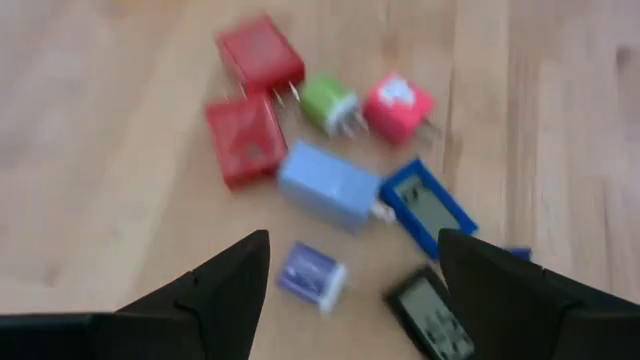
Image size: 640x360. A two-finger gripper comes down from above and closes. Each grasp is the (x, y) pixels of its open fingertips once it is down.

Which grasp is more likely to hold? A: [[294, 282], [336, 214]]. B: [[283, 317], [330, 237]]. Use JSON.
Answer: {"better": "B", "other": "finger_hits_object"}

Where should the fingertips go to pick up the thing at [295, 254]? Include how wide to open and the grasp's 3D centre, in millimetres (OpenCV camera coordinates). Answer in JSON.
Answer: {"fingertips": [[293, 315], [329, 243]], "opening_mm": 48, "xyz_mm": [-7, 59, 200]}

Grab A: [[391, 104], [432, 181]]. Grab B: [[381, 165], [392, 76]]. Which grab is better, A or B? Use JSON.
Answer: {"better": "B", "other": "finger_hits_object"}

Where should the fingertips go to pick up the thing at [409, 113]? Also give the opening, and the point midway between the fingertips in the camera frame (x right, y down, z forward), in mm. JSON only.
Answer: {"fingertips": [[350, 146], [356, 92]], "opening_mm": 46, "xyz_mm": [23, -47, 239]}

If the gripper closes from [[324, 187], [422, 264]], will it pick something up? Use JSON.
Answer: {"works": false, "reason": "finger_hits_object"}

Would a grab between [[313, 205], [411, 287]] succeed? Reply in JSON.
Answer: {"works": false, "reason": "finger_hits_object"}

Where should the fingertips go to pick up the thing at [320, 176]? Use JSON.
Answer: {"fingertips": [[314, 244], [345, 150]]}

